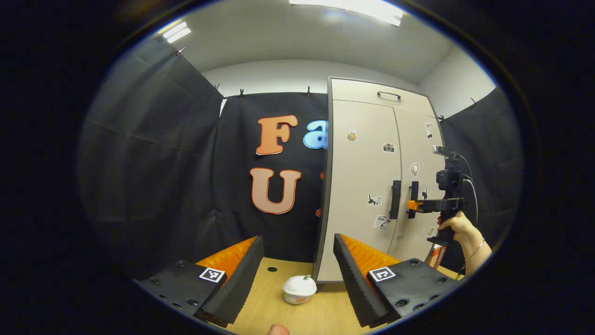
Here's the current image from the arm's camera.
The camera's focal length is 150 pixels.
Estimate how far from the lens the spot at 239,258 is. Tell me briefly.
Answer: That's 94 mm.
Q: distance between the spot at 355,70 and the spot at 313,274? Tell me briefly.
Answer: Straight line: 2502 mm.
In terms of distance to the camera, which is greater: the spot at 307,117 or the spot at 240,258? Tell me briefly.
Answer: The farther one is the spot at 307,117.
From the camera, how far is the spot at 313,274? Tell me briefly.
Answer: Around 441 mm.
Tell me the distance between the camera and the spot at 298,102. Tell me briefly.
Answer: It's roughly 1038 mm from the lens.
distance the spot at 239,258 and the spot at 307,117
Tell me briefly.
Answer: Straight line: 1046 mm.
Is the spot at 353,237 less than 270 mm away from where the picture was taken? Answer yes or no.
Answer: No
